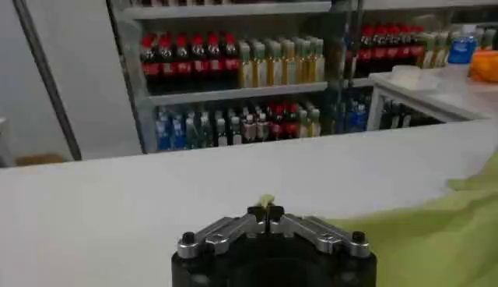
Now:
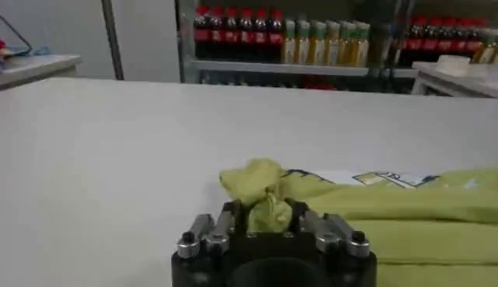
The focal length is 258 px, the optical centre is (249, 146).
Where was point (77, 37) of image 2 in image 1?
[1, 79]
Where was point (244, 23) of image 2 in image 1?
[196, 51]
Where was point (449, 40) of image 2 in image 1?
[395, 48]
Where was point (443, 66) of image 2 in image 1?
[397, 77]
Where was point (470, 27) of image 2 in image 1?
[411, 33]
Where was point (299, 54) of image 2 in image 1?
[257, 76]
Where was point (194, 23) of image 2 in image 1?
[141, 56]
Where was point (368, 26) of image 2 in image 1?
[321, 41]
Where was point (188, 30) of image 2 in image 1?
[136, 65]
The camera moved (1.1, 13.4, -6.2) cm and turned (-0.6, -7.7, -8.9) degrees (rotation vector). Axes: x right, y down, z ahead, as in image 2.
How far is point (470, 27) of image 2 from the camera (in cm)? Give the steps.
Match in image 1: (411, 33)
Lens distortion: small
Without the rotation = (411, 33) rotated by (0.6, 7.7, 8.9) degrees = (483, 50)
Parallax in y = 50 - 27 = 23 px
Pixels from centre = 50 - 146 = -96 px
Depth = (focal length * move down - pixels from centre * move ahead) / parallax = (258 * 13.4 - (-96) * (-6.2)) / 23 = (3457.2 - 595.2) / 23 = 2862 / 23 = 124.4 cm
